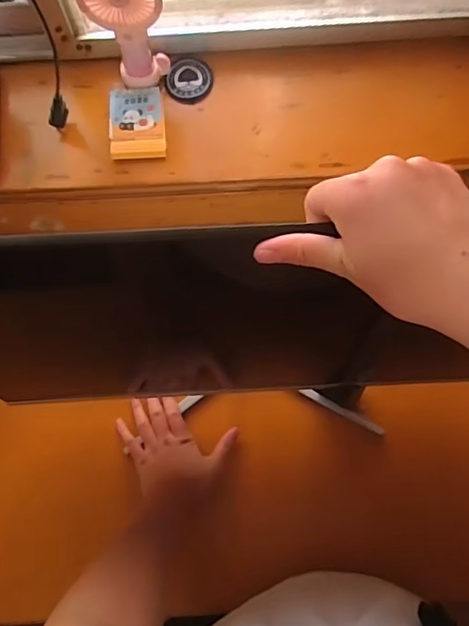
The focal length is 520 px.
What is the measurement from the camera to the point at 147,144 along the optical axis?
2.010 feet

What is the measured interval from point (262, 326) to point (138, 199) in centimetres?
22.0

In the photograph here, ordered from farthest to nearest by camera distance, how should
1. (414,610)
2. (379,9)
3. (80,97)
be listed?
(80,97) → (379,9) → (414,610)

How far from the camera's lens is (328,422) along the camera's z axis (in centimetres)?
65.5

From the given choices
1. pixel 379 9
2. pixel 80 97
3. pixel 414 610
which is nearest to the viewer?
pixel 414 610

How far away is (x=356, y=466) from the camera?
25.90 inches

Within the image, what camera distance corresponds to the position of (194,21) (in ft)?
1.99

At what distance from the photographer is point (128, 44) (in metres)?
0.57

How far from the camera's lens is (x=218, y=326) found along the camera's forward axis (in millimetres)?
668

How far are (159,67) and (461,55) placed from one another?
365mm

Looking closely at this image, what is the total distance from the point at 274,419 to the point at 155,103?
41.3cm

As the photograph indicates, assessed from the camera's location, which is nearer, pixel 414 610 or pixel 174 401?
pixel 414 610

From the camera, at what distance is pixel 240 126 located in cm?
62.6

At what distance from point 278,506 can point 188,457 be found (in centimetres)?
14.3

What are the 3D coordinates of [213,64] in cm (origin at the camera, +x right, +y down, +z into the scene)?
(-2.6, -30.5, 64.9)

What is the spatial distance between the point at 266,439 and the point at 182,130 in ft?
1.29

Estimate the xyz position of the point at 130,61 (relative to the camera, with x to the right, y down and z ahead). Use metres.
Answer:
(-0.117, -0.283, 0.593)

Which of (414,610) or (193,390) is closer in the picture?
(414,610)

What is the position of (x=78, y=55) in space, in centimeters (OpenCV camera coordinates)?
(-18.4, -30.4, 62.1)

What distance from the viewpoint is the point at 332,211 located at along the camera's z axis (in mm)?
278

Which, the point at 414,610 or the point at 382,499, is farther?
the point at 382,499

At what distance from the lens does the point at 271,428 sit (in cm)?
65.8

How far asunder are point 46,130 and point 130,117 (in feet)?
0.39
